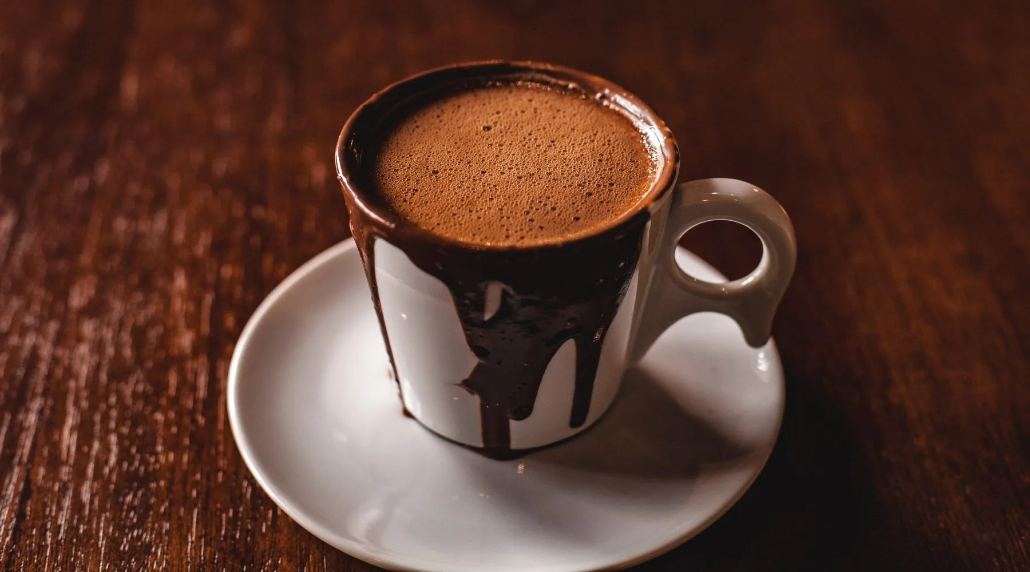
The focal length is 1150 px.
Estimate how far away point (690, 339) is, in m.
0.29
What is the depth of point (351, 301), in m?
0.30
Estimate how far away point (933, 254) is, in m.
0.32
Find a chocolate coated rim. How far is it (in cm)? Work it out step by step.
Pixel: (499, 72)
Opposite edges: (336, 146), (669, 131)
Apparent size = √((669 - 336)² + (146 - 131)²) = 333 px
Real size ≈ 7.4 cm
Distance = focal length × real size / apparent size = 1150 × 7.4 / 333 = 25.6 cm
